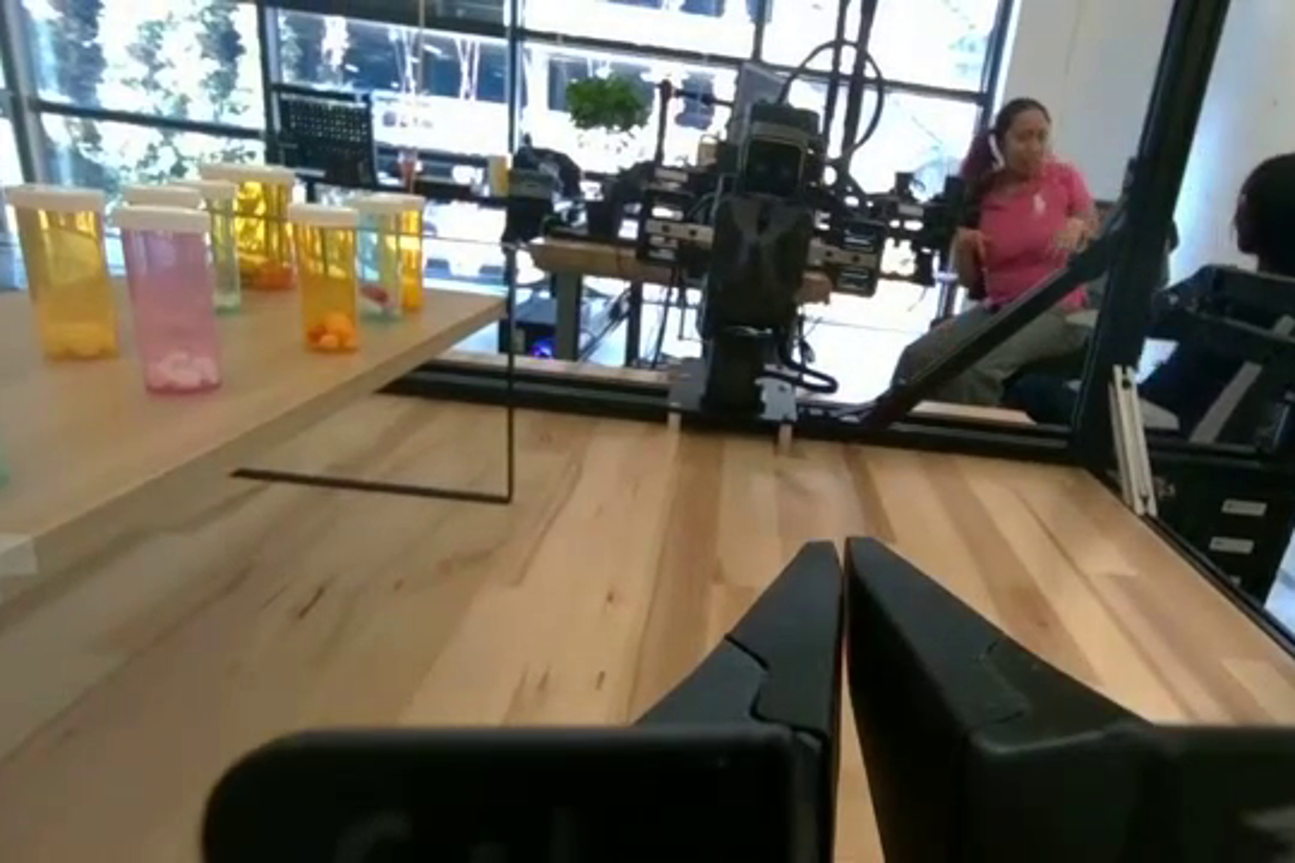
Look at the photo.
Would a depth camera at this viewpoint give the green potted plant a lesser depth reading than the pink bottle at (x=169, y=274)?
no
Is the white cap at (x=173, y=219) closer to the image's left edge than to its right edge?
yes
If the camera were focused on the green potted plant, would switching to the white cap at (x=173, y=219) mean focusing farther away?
no
